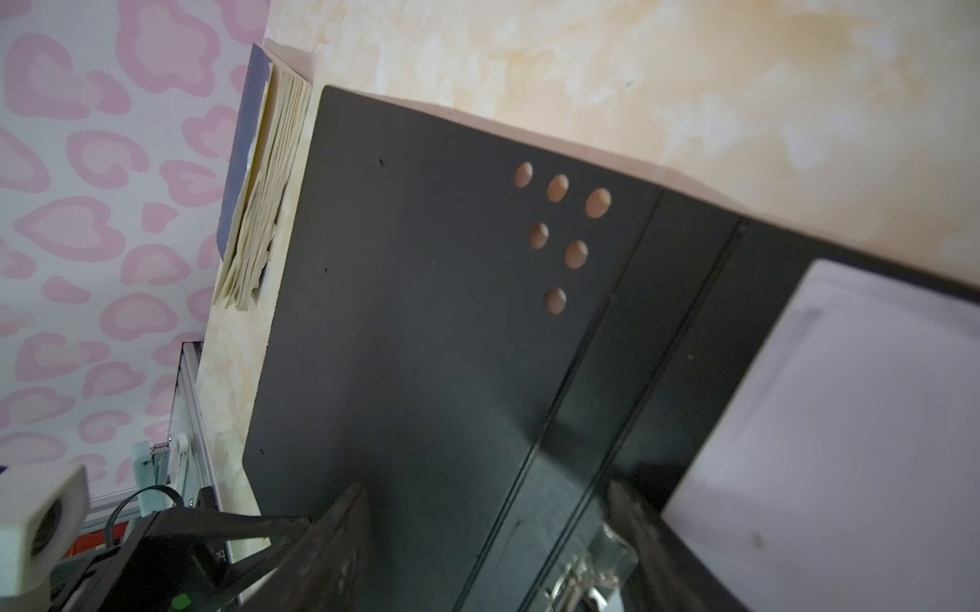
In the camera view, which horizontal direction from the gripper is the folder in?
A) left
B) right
A
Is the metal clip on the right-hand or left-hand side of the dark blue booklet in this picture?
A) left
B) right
B
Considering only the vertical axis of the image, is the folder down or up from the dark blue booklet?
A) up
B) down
B
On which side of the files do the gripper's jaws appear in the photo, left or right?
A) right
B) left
B
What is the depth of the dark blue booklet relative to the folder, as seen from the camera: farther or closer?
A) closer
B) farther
B
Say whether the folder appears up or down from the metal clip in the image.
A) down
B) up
B
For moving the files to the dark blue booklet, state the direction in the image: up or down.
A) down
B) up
B
